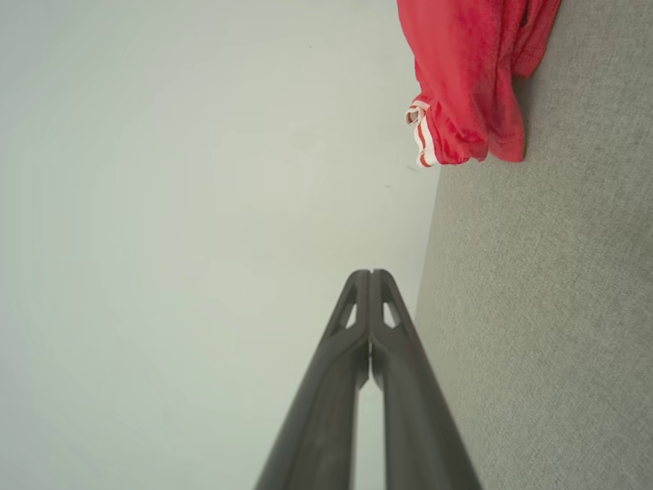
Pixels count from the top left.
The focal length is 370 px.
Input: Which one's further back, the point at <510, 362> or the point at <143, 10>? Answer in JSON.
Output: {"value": "point at <143, 10>"}
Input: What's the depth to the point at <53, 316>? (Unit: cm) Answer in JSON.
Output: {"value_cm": 71.3}
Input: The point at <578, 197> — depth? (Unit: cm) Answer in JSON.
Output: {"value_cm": 15.8}
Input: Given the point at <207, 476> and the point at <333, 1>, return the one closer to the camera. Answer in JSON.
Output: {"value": "point at <333, 1>"}
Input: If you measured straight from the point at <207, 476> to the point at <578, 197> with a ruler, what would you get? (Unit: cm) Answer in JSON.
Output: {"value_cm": 99.3}
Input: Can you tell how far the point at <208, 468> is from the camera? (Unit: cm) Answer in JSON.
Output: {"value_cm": 87.6}
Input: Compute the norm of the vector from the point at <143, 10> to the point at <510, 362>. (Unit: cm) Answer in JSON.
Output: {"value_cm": 57.5}
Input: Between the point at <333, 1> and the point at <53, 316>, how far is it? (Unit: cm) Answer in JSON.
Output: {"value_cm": 70.4}
